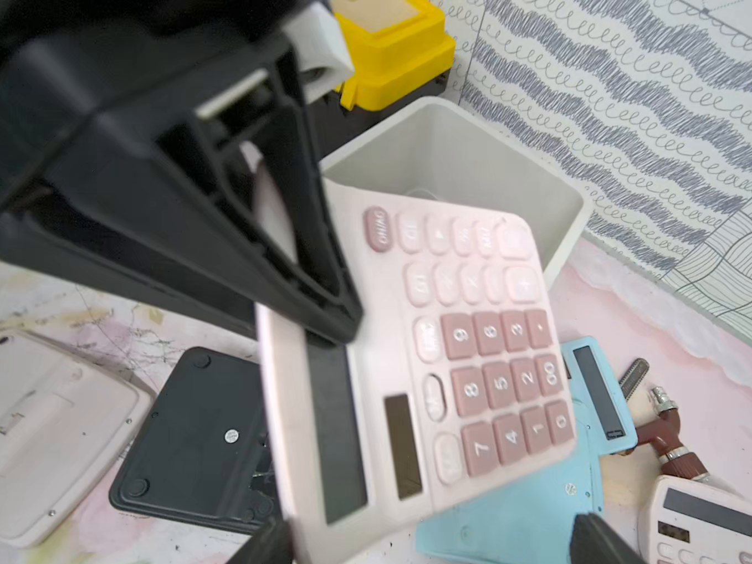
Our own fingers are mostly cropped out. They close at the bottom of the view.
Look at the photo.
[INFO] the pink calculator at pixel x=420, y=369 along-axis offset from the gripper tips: 0.055 meters
